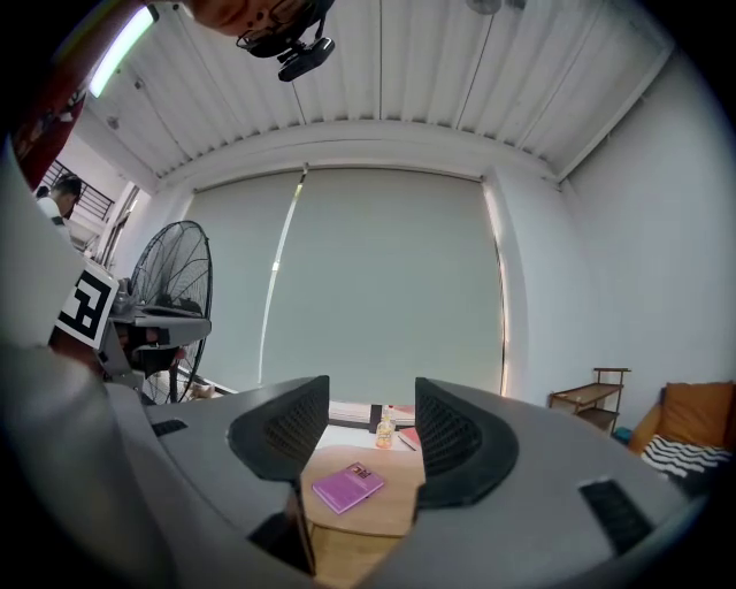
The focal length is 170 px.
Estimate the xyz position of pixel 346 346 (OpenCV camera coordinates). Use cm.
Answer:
(-19.0, 34.6, 109.7)

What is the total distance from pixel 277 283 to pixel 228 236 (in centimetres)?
80.8

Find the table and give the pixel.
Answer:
(380, 514)

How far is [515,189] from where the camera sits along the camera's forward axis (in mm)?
1189

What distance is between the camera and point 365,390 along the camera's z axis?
1.040 metres

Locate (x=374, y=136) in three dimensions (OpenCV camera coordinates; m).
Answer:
(-0.014, -1.421, 1.237)

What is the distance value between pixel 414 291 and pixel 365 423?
0.959 metres

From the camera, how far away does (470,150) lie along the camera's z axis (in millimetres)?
1231

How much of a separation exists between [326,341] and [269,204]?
1350mm

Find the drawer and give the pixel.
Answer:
(346, 563)

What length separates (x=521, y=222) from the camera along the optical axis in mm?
1104

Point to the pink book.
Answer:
[347, 487]

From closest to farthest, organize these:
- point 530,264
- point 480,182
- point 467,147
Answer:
1. point 530,264
2. point 467,147
3. point 480,182

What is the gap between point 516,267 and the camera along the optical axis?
107.9cm

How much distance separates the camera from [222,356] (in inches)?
41.67

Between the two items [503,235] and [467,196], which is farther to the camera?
[467,196]

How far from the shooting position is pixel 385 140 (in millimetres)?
1265

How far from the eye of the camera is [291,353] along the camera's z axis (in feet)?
3.533

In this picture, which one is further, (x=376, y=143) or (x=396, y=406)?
(x=376, y=143)

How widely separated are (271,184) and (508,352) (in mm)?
2591
